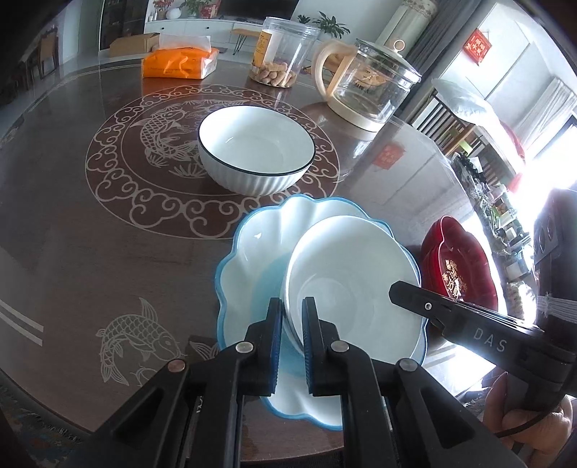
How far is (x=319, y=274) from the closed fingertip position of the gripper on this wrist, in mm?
41

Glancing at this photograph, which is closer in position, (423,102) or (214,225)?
(214,225)

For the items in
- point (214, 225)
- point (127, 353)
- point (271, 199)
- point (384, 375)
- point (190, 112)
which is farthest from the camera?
point (190, 112)

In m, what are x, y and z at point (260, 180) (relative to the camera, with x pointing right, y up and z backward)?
(-0.024, 0.052, -0.165)

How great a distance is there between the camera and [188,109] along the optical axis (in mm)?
259

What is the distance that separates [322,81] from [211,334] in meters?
0.464

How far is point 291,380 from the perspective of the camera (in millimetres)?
140

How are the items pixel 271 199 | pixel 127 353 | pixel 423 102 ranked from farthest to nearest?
pixel 423 102 → pixel 271 199 → pixel 127 353

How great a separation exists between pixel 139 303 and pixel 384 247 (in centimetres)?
19.7

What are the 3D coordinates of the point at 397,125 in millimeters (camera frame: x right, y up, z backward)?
(302, 350, -513)

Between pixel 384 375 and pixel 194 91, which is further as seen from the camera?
pixel 194 91

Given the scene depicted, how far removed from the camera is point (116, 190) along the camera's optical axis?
171mm

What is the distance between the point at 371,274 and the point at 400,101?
0.412 meters

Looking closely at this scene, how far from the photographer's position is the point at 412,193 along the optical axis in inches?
13.67

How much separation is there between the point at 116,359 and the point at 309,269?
16.8 centimetres

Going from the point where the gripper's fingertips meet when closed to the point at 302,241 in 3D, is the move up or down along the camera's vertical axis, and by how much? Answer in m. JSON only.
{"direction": "up", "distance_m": 0.039}

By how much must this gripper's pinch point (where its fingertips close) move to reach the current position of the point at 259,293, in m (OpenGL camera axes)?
(-0.024, 0.000, -0.036)

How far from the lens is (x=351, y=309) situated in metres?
0.166

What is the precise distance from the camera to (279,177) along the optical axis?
0.551 ft

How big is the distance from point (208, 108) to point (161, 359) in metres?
0.332

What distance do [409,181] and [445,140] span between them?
1.885 m

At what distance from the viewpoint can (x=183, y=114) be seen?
25.1cm

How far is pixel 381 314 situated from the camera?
0.529 feet

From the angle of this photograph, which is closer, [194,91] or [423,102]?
[194,91]

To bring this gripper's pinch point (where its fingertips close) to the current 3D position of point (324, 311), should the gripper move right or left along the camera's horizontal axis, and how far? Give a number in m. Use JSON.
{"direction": "right", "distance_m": 0.024}

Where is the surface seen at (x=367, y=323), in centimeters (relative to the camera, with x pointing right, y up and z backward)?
(6.0, -6.0, -16.2)

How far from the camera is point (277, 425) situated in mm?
133
